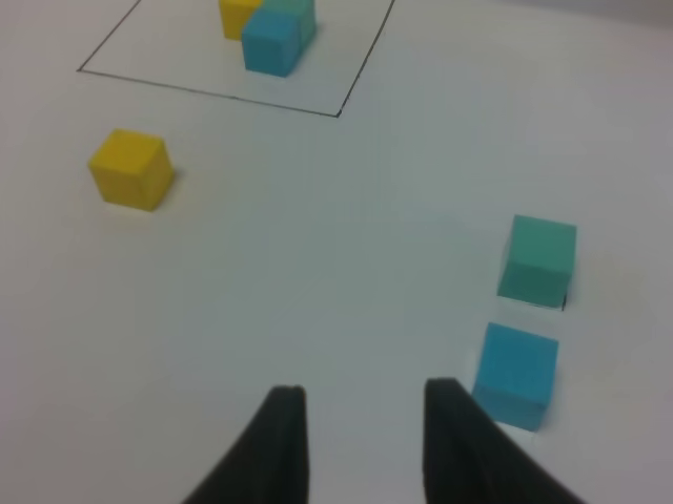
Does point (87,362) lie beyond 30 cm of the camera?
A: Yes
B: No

A

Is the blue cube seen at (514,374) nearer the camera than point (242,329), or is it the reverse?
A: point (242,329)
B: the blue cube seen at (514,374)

B

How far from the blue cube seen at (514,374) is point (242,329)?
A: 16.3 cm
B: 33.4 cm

A

